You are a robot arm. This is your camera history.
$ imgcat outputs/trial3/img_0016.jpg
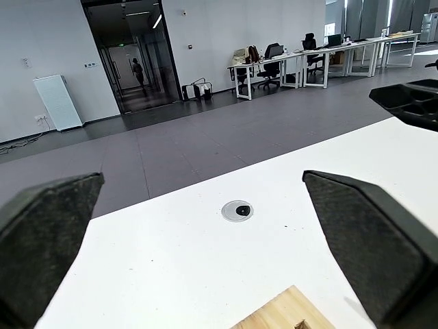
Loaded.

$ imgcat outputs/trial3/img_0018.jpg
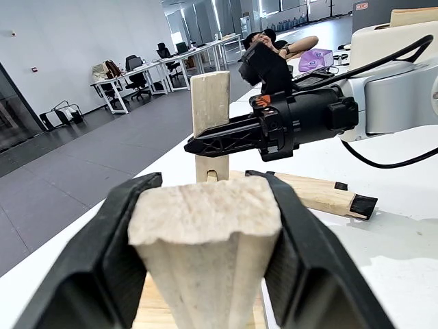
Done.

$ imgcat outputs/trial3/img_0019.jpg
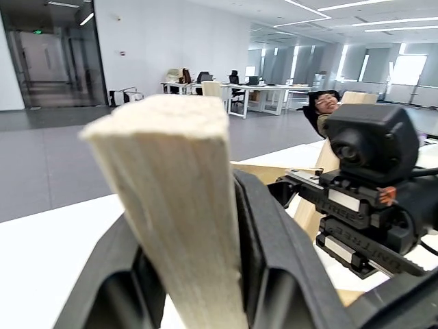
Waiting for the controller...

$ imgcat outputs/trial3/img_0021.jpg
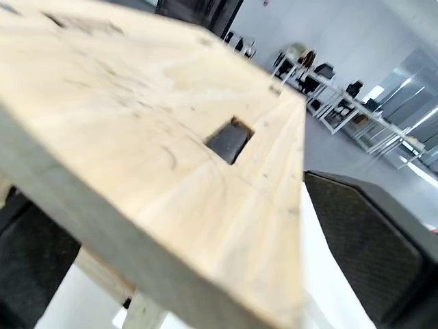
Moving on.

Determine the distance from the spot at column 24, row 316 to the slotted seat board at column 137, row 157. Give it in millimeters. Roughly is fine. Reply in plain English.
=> The real-world distance between the spot at column 24, row 316 and the slotted seat board at column 137, row 157 is approximately 61 mm.
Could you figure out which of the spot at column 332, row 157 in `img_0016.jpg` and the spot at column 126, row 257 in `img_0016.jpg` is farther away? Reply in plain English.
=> Of the spot at column 332, row 157 in `img_0016.jpg` and the spot at column 126, row 257 in `img_0016.jpg`, the more distant from the viewpoint is the spot at column 332, row 157 in `img_0016.jpg`.
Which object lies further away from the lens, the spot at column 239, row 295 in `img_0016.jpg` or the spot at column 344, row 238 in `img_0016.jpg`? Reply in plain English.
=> Of the spot at column 239, row 295 in `img_0016.jpg` and the spot at column 344, row 238 in `img_0016.jpg`, the more remote from the camera is the spot at column 239, row 295 in `img_0016.jpg`.
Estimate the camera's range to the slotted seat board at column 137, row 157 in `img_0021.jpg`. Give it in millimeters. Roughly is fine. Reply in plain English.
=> In camera coordinates, the slotted seat board at column 137, row 157 in `img_0021.jpg` has a depth of 61 mm.
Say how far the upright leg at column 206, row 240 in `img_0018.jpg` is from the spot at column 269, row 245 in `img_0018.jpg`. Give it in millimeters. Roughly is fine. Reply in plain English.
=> The actual distance between the upright leg at column 206, row 240 in `img_0018.jpg` and the spot at column 269, row 245 in `img_0018.jpg` is close to 19 mm.
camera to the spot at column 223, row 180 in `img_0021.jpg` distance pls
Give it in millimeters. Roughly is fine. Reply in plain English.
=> The depth of the spot at column 223, row 180 in `img_0021.jpg` is 70 mm.
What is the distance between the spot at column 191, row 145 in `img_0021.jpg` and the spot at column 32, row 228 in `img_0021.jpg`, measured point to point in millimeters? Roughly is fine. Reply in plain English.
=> Taking depth into account, the spot at column 191, row 145 in `img_0021.jpg` and the spot at column 32, row 228 in `img_0021.jpg` are 56 mm apart.
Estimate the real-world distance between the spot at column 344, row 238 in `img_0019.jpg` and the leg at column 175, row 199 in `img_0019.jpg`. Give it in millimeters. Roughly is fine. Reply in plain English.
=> A string stretched from the spot at column 344, row 238 in `img_0019.jpg` to the leg at column 175, row 199 in `img_0019.jpg` would measure 164 mm.
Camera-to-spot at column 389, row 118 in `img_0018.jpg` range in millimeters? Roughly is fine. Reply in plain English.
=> The spot at column 389, row 118 in `img_0018.jpg` has a depth from the camera of 201 mm.
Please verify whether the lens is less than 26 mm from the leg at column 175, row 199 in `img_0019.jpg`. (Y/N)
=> N
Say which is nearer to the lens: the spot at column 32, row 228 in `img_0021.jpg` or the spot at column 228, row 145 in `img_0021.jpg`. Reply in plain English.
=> Looking at the spot at column 32, row 228 in `img_0021.jpg` and the spot at column 228, row 145 in `img_0021.jpg`, the camera sits closer to the spot at column 32, row 228 in `img_0021.jpg`.
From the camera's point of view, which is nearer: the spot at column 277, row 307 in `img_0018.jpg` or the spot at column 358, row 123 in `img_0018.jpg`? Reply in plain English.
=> Of the spot at column 358, row 123 in `img_0018.jpg` and the spot at column 277, row 307 in `img_0018.jpg`, the one nearer the lens is the spot at column 277, row 307 in `img_0018.jpg`.
